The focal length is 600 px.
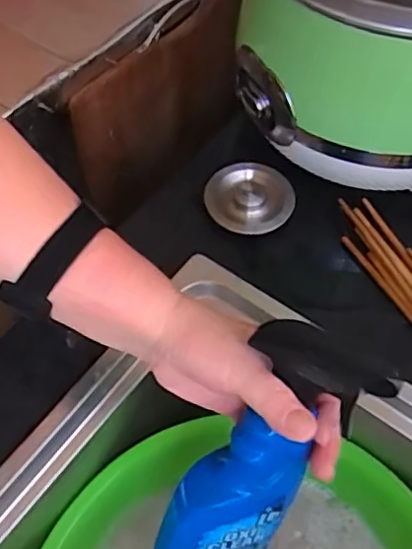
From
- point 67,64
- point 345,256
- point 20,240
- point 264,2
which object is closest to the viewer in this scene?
point 20,240

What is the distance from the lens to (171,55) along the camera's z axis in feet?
2.475

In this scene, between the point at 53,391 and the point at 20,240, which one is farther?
the point at 53,391

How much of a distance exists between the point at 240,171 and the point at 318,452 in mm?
299

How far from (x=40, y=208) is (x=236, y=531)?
0.824ft

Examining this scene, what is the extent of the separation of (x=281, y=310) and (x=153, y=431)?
15.2 centimetres

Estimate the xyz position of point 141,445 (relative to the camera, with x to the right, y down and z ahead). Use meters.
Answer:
(-0.055, 0.146, 0.525)

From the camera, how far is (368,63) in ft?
1.703

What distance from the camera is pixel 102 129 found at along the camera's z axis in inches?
28.26

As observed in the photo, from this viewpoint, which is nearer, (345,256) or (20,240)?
(20,240)

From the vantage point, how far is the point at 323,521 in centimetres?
55.3

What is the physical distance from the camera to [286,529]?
0.555 metres

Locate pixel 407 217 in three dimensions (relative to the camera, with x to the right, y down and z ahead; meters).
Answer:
(0.203, -0.058, 0.590)

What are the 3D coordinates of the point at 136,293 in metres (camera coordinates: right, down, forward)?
(-0.043, 0.011, 0.373)

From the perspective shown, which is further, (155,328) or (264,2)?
(264,2)

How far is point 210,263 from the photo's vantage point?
53.7cm

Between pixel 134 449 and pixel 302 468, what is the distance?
0.579ft

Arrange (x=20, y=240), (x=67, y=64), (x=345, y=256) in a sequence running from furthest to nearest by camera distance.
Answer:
(x=67, y=64) > (x=345, y=256) > (x=20, y=240)

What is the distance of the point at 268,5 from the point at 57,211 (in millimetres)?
268

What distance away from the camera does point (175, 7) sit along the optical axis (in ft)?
2.480

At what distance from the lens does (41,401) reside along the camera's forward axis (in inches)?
19.42

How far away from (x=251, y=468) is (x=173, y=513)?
0.077 m

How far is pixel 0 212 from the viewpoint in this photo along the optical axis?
0.356 meters
